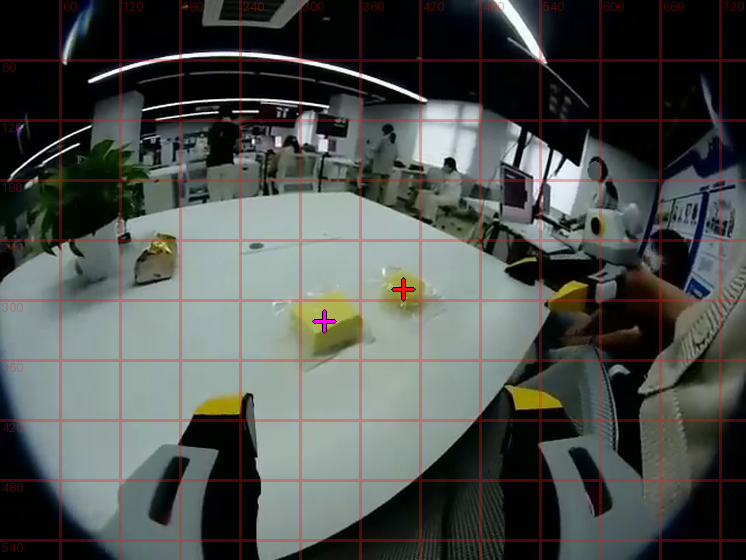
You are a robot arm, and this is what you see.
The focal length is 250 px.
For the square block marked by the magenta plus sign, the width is 10.3cm.
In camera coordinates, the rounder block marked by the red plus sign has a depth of 45.2cm.
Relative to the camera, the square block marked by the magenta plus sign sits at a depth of 33.3cm.
